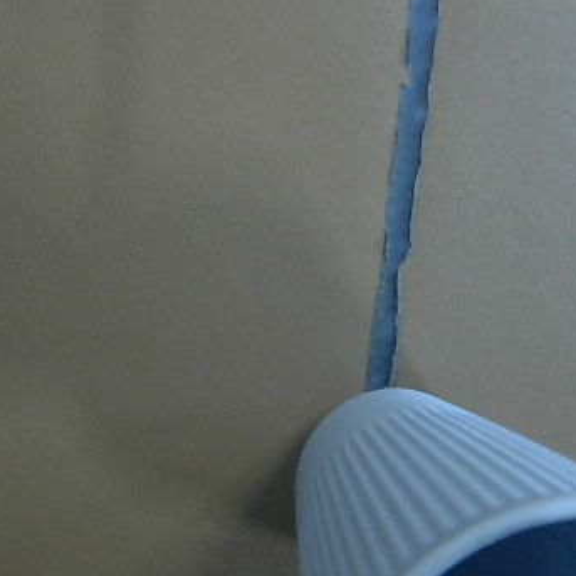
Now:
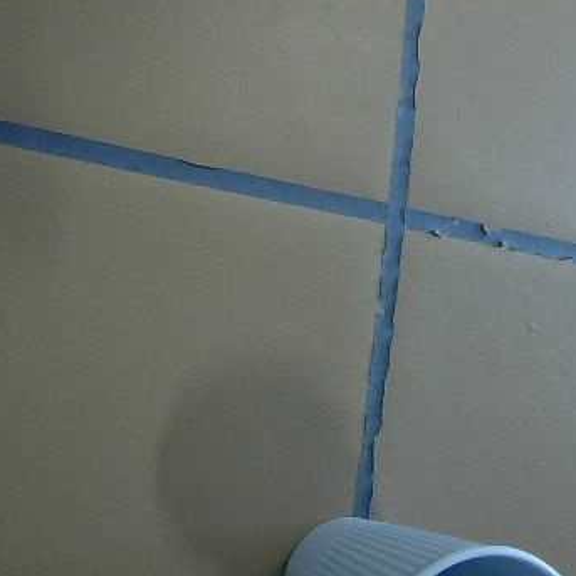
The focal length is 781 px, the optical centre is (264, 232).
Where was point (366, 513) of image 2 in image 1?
[387, 370]
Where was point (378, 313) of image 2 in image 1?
[405, 83]
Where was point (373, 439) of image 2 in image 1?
[397, 267]
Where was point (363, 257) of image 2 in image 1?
[381, 0]
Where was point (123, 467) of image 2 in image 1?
[19, 301]
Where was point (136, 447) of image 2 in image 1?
[38, 273]
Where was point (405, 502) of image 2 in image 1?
[446, 357]
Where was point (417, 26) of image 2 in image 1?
out of view
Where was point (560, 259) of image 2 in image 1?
out of view
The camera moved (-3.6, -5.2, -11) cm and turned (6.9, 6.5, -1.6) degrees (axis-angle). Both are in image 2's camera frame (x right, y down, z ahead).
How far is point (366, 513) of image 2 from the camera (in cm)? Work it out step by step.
Match in image 1: (387, 370)
Lens distortion: small
Without the rotation = (387, 370) rotated by (-6.9, -6.5, 1.6) degrees = (294, 470)
Parallax in x = 294 - 366 = -72 px
Pixels from centre = 294 - 264 = 30 px
Depth = (focal length * move right - pixels from centre * move ahead) / parallax = (781 * (-3.6) - 30 * (-11)) / (-72) = (-2811.6 - (-330)) / (-72) = -2481.6 / (-72) = 34.5 cm
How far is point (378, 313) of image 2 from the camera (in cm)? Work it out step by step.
Match in image 1: (405, 83)
Lens distortion: small
Without the rotation = (405, 83) rotated by (-6.9, -6.5, 1.6) degrees = (316, 183)
Parallax in y = 183 - 313 = -130 px
Pixels from centre = 183 - 232 = -49 px
Depth = (focal length * move down - pixels from centre * move ahead) / parallax = (781 * (-5.2) - (-49) * (-11)) / (-130) = (-4061.2 - 539) / (-130) = -4600.2 / (-130) = 35.4 cm
